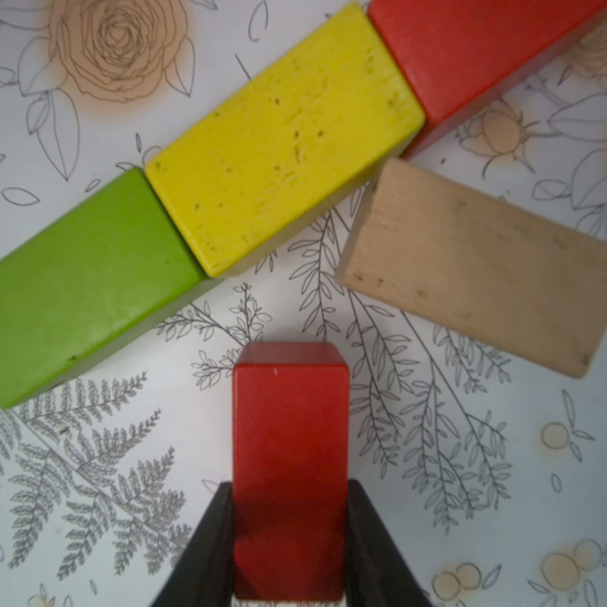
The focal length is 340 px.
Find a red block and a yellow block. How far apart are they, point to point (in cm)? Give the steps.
Red block: pixel (291, 380), depth ~ 8.1 cm
Yellow block: pixel (308, 129), depth ~ 7.8 cm
Difference in the image plane ~ 5.4 cm
Depth difference = 8.1 - 7.8 = 0.3 cm
Total distance = sqrt(difference in the image plane**2 + depth difference**2) = sqrt(5.4**2 + 0.3**2) = 5.4 cm
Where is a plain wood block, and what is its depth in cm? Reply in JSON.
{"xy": [449, 254], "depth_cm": 7.9}
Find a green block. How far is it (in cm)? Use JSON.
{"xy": [105, 272], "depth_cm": 8.2}
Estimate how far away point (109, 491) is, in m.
0.118
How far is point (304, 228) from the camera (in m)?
0.108
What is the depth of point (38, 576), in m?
0.122
